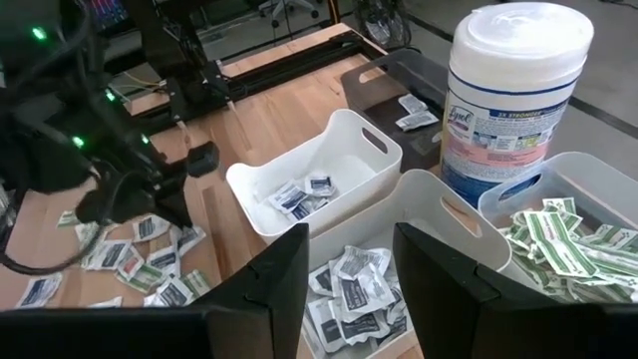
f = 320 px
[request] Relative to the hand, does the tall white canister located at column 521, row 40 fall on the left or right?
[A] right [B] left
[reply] [A]
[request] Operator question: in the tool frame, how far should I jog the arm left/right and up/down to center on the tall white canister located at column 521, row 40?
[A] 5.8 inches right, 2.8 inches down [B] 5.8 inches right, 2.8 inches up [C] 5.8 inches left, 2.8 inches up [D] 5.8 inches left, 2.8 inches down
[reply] [B]
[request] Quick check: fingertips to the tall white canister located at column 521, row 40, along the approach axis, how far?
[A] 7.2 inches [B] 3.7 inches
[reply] [A]
